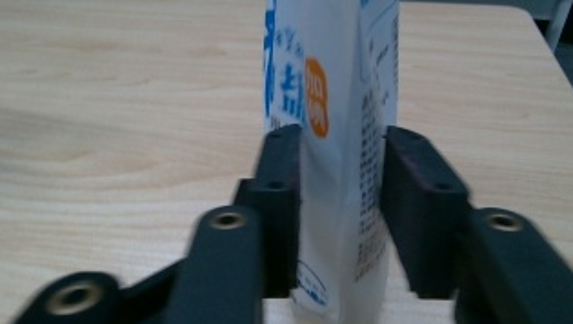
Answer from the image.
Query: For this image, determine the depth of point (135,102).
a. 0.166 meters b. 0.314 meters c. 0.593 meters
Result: b
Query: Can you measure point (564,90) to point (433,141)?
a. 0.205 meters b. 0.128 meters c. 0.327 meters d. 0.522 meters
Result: b
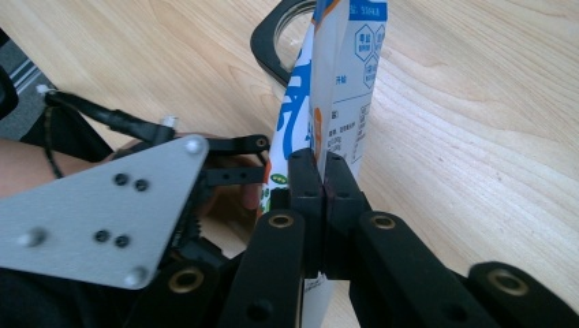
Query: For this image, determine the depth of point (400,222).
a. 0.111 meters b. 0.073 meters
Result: b
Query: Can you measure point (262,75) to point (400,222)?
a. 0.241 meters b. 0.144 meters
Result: a
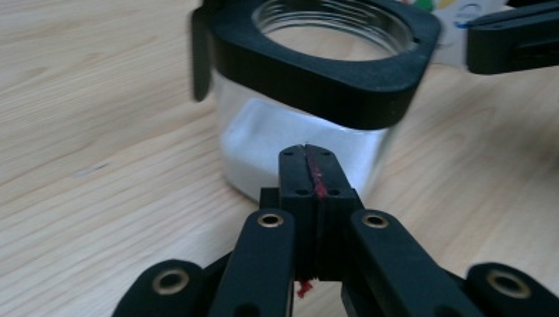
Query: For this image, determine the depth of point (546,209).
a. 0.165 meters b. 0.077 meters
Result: a
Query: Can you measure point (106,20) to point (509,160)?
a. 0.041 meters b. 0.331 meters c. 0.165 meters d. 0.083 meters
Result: b
